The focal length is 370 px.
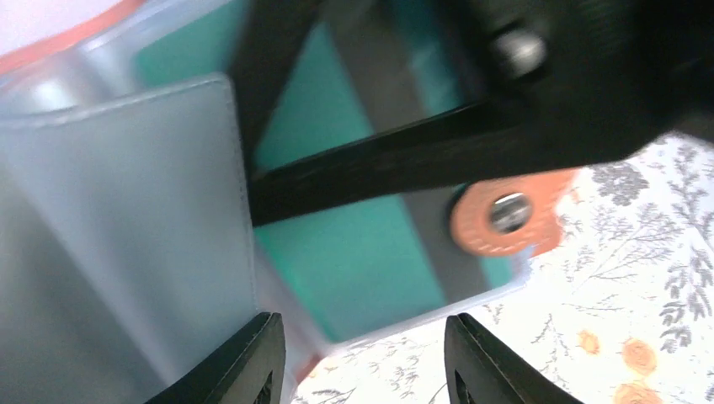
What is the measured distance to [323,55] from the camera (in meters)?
0.061

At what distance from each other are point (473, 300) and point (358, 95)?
63mm

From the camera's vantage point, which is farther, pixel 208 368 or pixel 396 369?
pixel 396 369

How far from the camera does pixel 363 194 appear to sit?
0.069m

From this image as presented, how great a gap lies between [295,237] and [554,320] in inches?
12.80

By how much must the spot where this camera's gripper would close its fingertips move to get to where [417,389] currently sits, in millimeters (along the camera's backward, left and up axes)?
(-218, -49, -128)

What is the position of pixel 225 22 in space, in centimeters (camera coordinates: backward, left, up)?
(-6.2, 2.3, 3.1)

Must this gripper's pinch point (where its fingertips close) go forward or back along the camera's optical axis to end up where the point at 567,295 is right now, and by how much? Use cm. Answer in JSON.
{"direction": "forward", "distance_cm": 23.9}

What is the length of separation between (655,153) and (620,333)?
20.5cm

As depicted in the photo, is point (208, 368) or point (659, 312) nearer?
point (208, 368)

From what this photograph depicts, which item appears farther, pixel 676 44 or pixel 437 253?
pixel 437 253

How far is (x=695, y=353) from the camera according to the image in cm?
30.4

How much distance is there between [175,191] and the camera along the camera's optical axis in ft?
0.248

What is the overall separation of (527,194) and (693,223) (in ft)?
1.310

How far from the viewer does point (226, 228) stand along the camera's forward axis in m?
0.079

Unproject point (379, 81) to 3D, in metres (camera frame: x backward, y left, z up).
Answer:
(-0.065, -0.004, 0.021)

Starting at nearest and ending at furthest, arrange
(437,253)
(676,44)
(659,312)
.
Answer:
(676,44) → (437,253) → (659,312)

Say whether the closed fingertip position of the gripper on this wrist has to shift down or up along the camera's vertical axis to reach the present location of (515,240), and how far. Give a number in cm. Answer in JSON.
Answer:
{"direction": "up", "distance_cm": 2.5}

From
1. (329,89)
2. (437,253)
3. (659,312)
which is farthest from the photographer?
(659,312)

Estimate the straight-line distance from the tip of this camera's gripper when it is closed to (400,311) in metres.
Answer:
0.011

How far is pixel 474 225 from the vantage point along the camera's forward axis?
81mm

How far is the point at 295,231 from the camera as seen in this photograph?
8.1 cm

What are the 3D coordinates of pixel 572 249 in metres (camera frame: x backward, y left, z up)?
(-0.353, -0.209, -0.047)

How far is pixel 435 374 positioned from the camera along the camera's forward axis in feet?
1.038

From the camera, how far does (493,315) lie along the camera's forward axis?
1.094 ft

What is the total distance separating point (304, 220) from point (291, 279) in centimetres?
1.7
